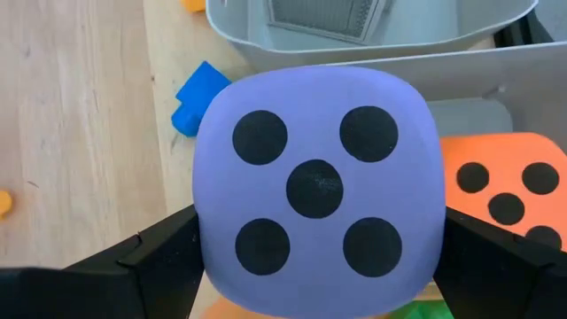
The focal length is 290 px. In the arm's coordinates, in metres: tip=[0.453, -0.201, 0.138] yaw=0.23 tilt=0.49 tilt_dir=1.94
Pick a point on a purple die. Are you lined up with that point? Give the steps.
Purple die: at (320, 189)
Where the gripper would land: (312, 210)
Offset right in the picture ~ 0.002 m
Offset up in the picture ~ 0.007 m
Picture right, in the arm's axes = (cos(yaw), sin(yaw)) = (cos(0.23), sin(0.23)) = (0.974, 0.228)
Picture up, in the arm's axes = (-sin(yaw), cos(yaw)) = (-0.228, 0.974)
Move = offset right * picture right + offset up * picture up = 0.002 * (0.974, 0.228) + 0.007 * (-0.228, 0.974) = (0.000, 0.007) m
New position = tip + move = (0.453, -0.201) + (0.000, 0.007) = (0.453, -0.194) m
Distance to move = sqrt(0.000**2 + 0.007**2) = 0.007 m
Lined up (within 0.02 m)? 0.007 < 0.02, so yes
